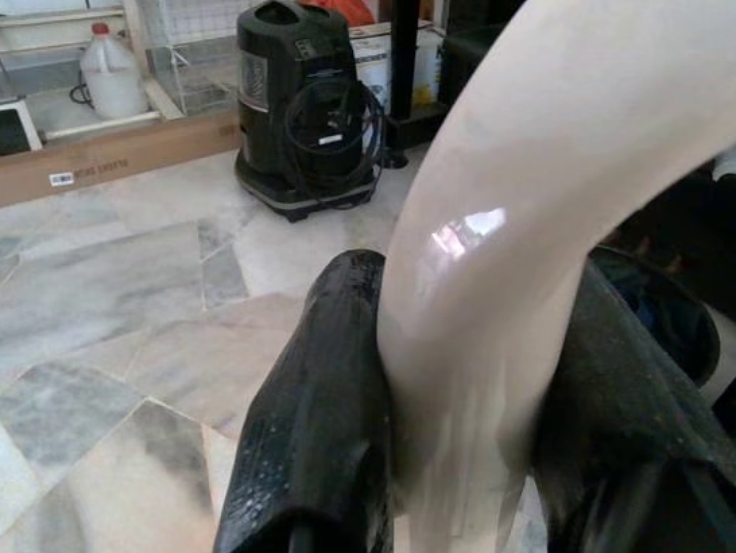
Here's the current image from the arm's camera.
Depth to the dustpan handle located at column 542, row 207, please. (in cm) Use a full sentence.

From the viewpoint of this photo, the dustpan handle located at column 542, row 207 is 8.6 cm away.

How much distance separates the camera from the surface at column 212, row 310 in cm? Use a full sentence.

From where the picture was taken, the surface at column 212, row 310 is about 104.1 cm away.

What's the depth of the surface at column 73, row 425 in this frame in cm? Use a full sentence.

The camera sees the surface at column 73, row 425 at a depth of 85.6 cm.

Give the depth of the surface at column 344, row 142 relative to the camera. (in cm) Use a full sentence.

From the look of it, the surface at column 344, row 142 is 115.8 cm from the camera.

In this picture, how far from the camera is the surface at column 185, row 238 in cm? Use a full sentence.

The camera depth at the surface at column 185, row 238 is 119.7 cm.

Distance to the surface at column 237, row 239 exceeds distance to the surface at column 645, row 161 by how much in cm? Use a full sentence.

The depth of the surface at column 237, row 239 exceeds that of the surface at column 645, row 161 by 112.6 cm.

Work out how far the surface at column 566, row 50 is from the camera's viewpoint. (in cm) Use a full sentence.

From where the picture was taken, the surface at column 566, row 50 is about 7.8 cm away.

